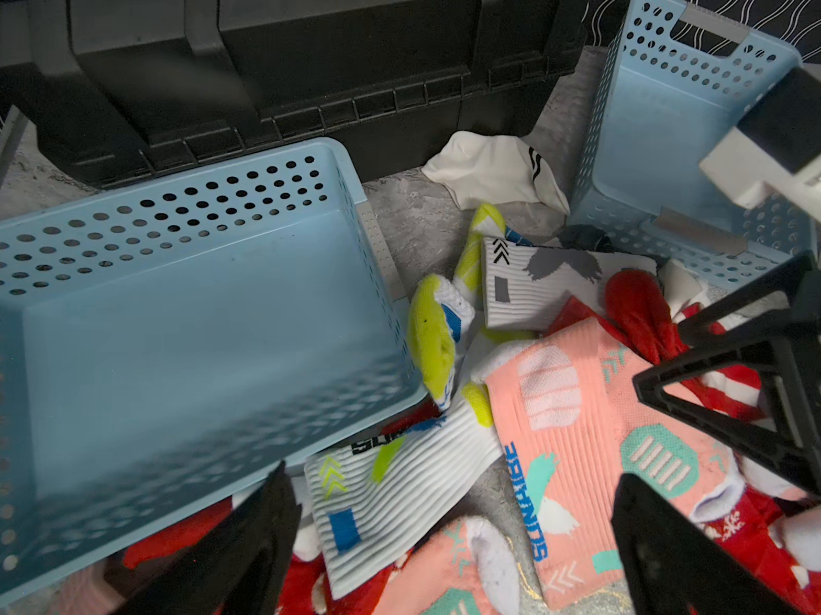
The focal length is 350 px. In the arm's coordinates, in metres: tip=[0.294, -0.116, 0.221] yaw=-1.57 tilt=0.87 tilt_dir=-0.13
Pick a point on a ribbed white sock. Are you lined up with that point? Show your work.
Ribbed white sock: at (397, 490)
Going straight down, the gripper lands at: (421, 469)
Offset right in the picture ≈ -0.016 m
Offset up in the picture ≈ -0.011 m
Picture right, in the arm's axes = (cos(yaw), sin(yaw)) = (cos(-1.57), sin(-1.57)) = (0.001, -1.000)
Picture up, in the arm's axes = (-sin(yaw), cos(yaw)) = (1.000, 0.001)
Move = offset right · picture right + offset up · picture up = -0.016 · (0.001, -1.000) + (-0.011) · (1.000, 0.001) = (-0.011, 0.016) m
New position = tip + move = (0.294, -0.116) + (-0.011, 0.016) = (0.283, -0.100) m
Distance to move = √((-0.011)² + 0.016²) = 0.019 m
Lined up (within 0.02 m)? 0.019 < 0.02, so yes
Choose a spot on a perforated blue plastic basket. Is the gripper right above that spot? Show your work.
Perforated blue plastic basket: at (179, 325)
Going straight down, the gripper lands at: (421, 469)
Offset right in the picture ≈ -0.206 m
Offset up in the picture ≈ 0.105 m
Picture right, in the arm's axes = (cos(yaw), sin(yaw)) = (cos(-1.57), sin(-1.57)) = (0.001, -1.000)
Picture up, in the arm's axes = (-sin(yaw), cos(yaw)) = (1.000, 0.001)
Move = offset right · picture right + offset up · picture up = -0.206 · (0.001, -1.000) + 0.105 · (1.000, 0.001) = (0.105, 0.206) m
New position = tip + move = (0.294, -0.116) + (0.105, 0.206) = (0.399, 0.090) m
Distance to move = √(0.105² + 0.206²) = 0.231 m
Lined up (within 0.02 m)? 0.231 ≥ 0.02, so no
